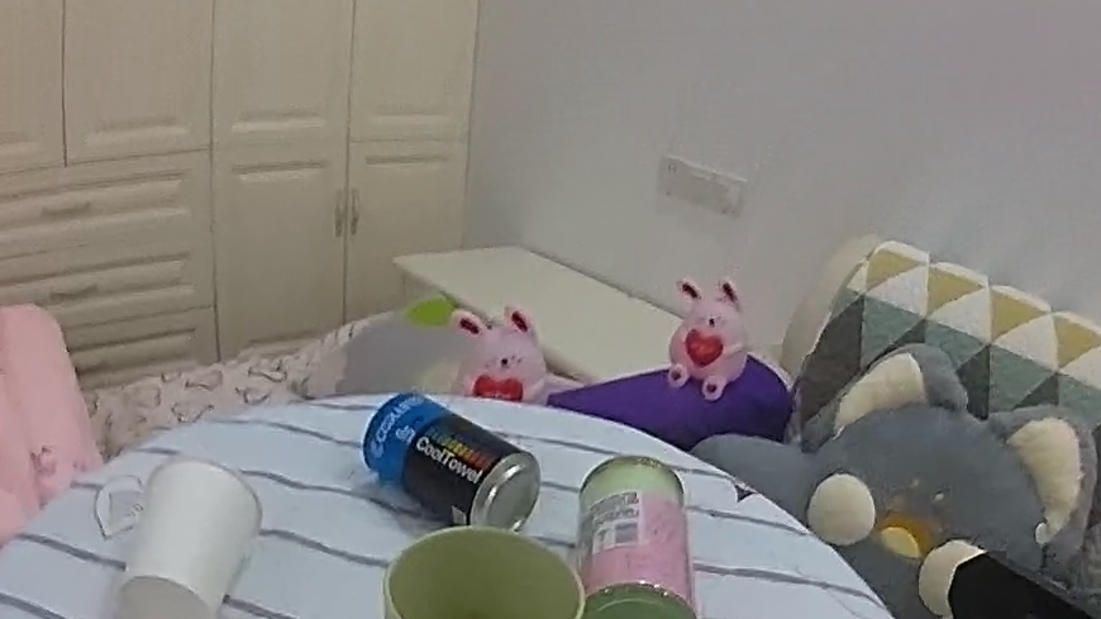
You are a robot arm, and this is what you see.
Operator: Which way, leftward or rightward in the camera's view, must the blue can at (x=452, y=465) be slid to knock into the white paper cup at (x=199, y=517)?
Robot: Leftward
Operator: If you crop this photo a little at a time from the top edge, which of the blue can at (x=452, y=465) or the pink can at (x=635, y=567) gets cut off first?
Robot: The blue can
Operator: If the pale green cup at (x=481, y=608) were nudged slightly to the left in the image, would the gap between it and the white paper cup at (x=199, y=517) in the photo shrink?
Robot: Yes
Operator: A sideways reach starts at the pink can at (x=635, y=567) and ends at the blue can at (x=452, y=465). Which image direction is that, left or right?
Robot: Left
Operator: Sorting by position in the frame with the highest in the image listed first, which of the pink can at (x=635, y=567) or the blue can at (x=452, y=465) comes first?
Robot: The blue can
